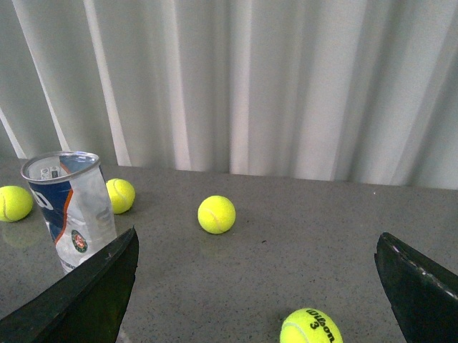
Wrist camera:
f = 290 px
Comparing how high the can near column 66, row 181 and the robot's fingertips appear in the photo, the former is higher.
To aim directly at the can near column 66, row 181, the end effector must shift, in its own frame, down.
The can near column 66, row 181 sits 11.2 in from the gripper's fingertips.
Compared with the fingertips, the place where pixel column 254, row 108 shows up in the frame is higher.
